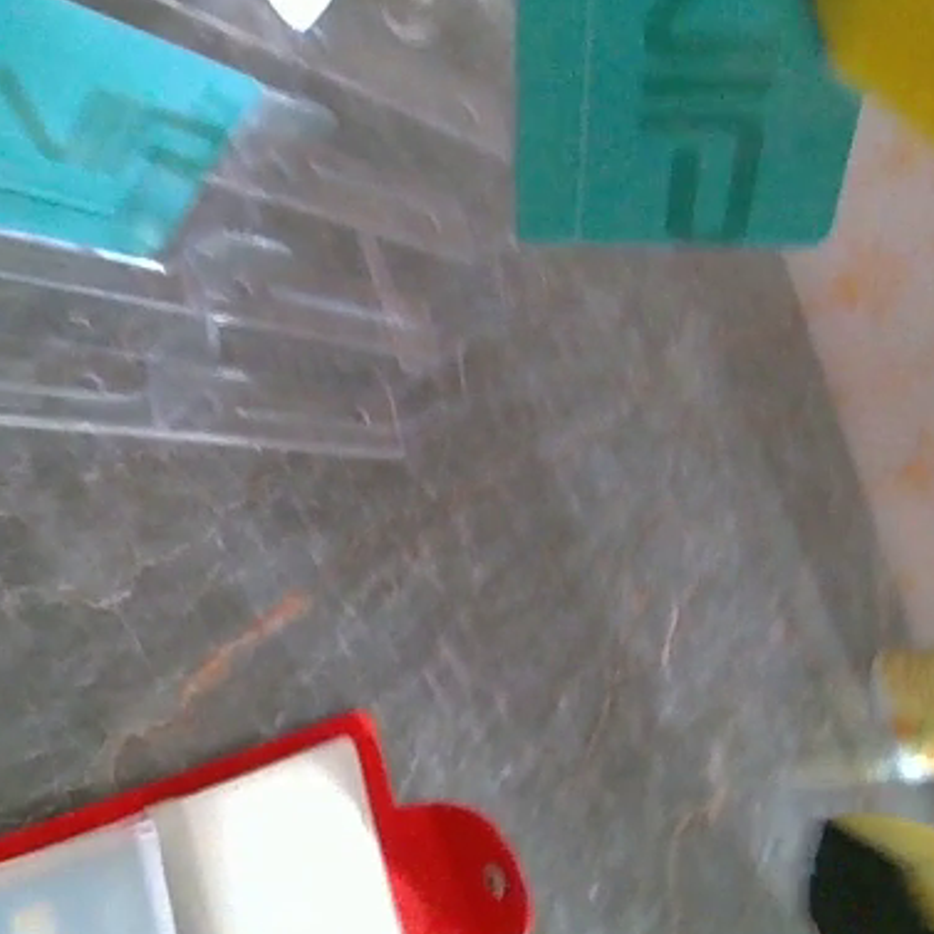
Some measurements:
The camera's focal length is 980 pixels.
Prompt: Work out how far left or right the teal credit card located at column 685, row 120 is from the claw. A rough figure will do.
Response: Right: 55 mm

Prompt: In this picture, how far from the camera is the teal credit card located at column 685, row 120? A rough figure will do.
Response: 158 mm

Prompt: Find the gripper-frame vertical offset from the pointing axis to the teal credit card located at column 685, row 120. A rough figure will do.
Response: Up: 60 mm

